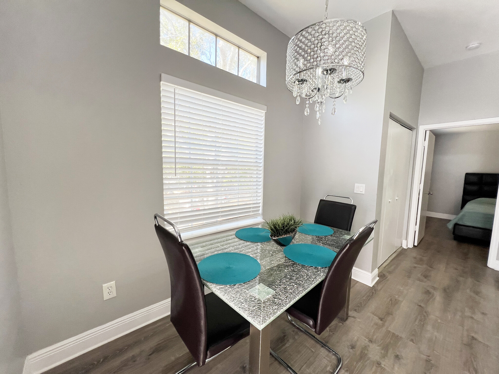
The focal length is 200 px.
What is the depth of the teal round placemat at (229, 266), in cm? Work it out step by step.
Endpoints: (198, 268), (260, 268)
True size ~ 35.4 cm
Apparent size = 260 - 198 = 62 px
Distance from the camera = focal length * true size / apparent size = 200 * 35.4 / 62 = 114.2 cm
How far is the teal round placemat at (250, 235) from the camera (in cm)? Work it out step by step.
Endpoints: (235, 233), (269, 236)
True size ~ 29.0 cm
Apparent size = sqrt((269 - 235)**2 + (236 - 233)**2) = 34 px
Distance from the camera = focal length * true size / apparent size = 200 * 29.0 / 34 = 170.6 cm
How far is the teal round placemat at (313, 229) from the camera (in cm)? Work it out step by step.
Endpoints: (298, 227), (333, 232)
True size ~ 32.3 cm
Apparent size = sqrt((333 - 298)**2 + (232 - 227)**2) = 35 px
Distance from the camera = focal length * true size / apparent size = 200 * 32.3 / 35 = 184.6 cm
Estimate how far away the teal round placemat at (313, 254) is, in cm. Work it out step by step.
Endpoints: (283, 249), (334, 258)
True size ~ 33.7 cm
Apparent size = sqrt((334 - 283)**2 + (258 - 249)**2) = 52 px
Distance from the camera = focal length * true size / apparent size = 200 * 33.7 / 52 = 129.6 cm
